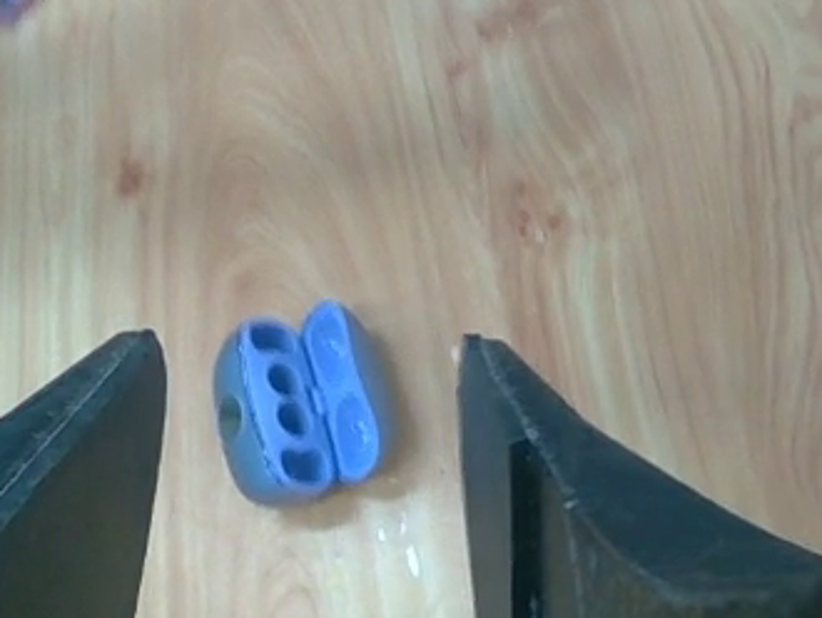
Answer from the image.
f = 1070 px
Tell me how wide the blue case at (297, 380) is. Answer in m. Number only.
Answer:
0.057
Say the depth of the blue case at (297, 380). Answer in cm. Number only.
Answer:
36.1
